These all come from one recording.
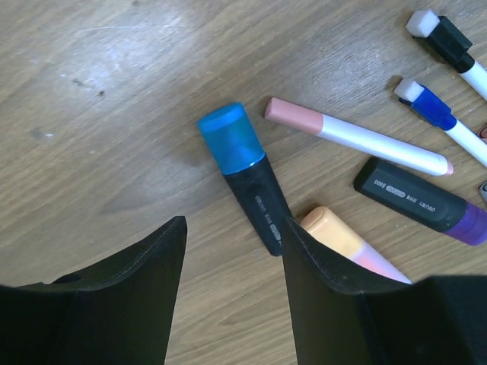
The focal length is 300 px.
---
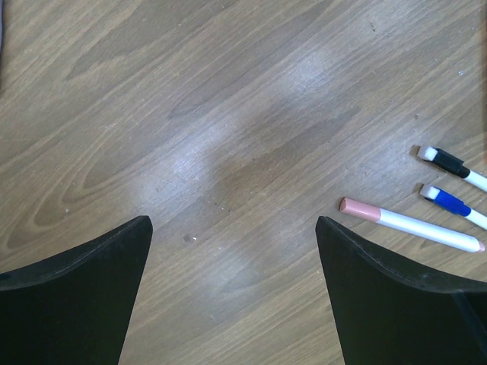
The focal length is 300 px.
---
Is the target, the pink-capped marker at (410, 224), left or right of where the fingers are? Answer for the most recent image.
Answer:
right
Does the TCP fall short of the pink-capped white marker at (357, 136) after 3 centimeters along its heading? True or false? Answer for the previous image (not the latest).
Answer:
true
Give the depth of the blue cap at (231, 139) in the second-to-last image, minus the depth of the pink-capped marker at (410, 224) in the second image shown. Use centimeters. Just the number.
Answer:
-8.8
